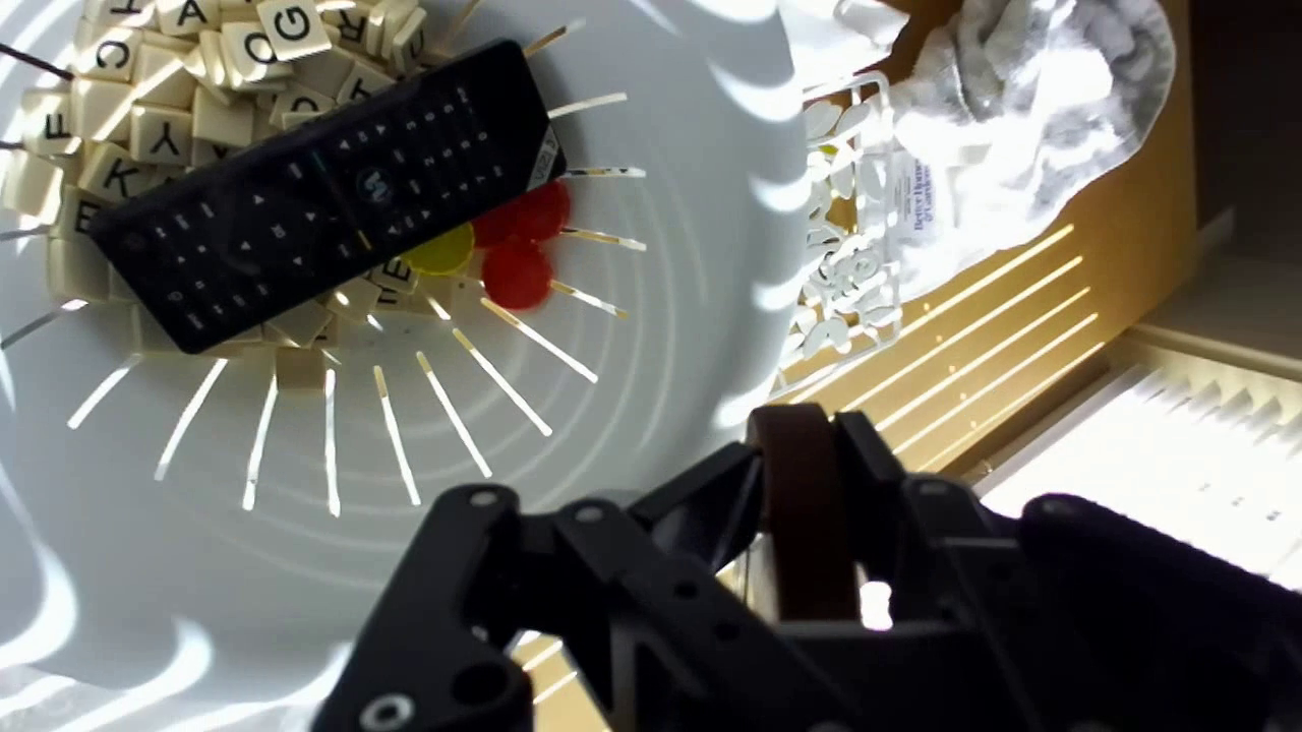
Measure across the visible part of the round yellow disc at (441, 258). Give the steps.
Real size ~ 2.5 cm
Edge pixels: (416, 271), (473, 242)
Size in pixels = sqrt((473 - 416)**2 + (271 - 242)**2) = 64 px
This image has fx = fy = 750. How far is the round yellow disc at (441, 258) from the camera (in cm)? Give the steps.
Distance = focal length * real size / size in pixels = 750 * 2.5 / 64 = 29.3 cm
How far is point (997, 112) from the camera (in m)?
0.405
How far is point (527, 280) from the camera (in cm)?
31.0
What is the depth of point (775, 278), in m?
0.233
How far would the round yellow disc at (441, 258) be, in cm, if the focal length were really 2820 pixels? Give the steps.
Distance = focal length * real size / size in pixels = 2820 * 2.5 / 64 = 110.2 cm
